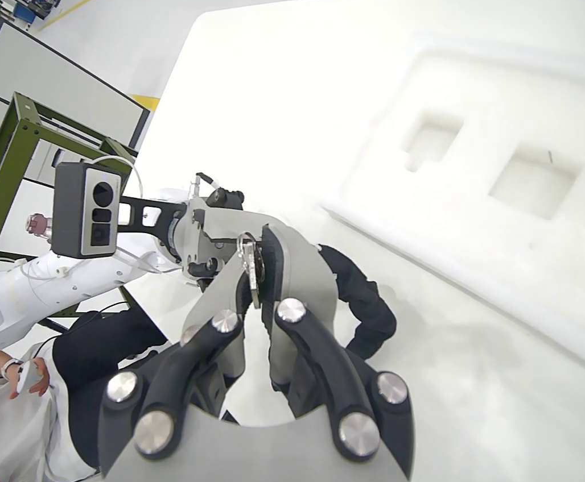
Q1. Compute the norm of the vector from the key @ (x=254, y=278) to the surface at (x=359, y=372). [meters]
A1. 0.054 meters

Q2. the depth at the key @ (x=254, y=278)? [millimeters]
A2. 112 millimeters

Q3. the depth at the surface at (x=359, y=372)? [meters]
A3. 0.078 meters

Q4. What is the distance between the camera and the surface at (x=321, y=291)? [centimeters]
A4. 10.2 centimeters

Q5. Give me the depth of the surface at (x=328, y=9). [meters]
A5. 0.397 meters

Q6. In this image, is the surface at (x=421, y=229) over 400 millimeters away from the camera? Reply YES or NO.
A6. NO

